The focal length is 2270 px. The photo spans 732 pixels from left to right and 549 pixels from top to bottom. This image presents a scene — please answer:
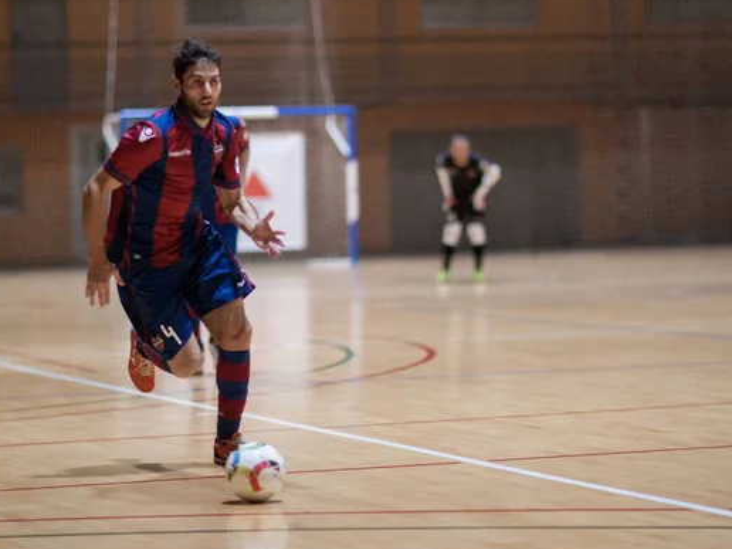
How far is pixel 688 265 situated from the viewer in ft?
111

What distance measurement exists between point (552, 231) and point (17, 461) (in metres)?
33.8

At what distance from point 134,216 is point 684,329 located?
1011 cm

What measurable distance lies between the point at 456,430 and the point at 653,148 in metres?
33.3

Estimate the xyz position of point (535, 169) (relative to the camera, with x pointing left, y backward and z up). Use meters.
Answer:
(-3.24, -43.39, 2.00)

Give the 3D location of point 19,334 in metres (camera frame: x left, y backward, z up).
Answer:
(3.18, -20.78, -0.55)

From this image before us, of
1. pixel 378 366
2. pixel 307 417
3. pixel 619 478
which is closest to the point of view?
pixel 619 478

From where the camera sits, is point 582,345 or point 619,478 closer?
point 619,478

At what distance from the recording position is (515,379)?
14.6m

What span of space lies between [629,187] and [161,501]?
36054 millimetres

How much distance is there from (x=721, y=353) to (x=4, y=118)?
25.9 m

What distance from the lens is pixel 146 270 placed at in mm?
9938

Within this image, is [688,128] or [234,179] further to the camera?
[688,128]

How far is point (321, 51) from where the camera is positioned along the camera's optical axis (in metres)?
40.5

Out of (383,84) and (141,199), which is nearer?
(141,199)

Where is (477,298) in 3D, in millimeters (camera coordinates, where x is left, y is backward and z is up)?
(-1280, -26113, -277)

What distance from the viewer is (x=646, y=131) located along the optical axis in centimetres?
4392

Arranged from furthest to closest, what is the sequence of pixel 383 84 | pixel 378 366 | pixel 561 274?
1. pixel 383 84
2. pixel 561 274
3. pixel 378 366

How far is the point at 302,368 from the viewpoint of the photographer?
1601cm

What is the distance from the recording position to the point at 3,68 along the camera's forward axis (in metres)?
39.6

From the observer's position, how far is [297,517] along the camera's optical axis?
26.8 ft

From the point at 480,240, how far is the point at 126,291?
21753 mm

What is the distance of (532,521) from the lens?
779 cm
